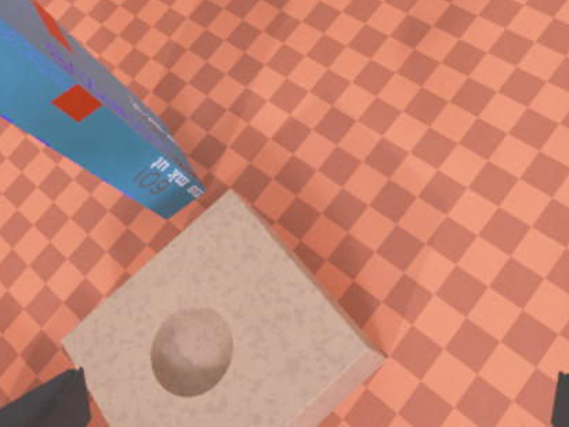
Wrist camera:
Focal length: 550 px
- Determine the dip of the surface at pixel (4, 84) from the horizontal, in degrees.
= 90
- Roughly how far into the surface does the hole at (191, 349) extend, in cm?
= 0.8
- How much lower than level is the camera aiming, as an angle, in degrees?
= 64
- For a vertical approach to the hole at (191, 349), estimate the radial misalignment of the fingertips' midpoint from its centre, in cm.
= 6.4
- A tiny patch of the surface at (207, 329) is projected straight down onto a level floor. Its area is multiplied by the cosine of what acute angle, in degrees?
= 0
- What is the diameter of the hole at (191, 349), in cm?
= 3.2
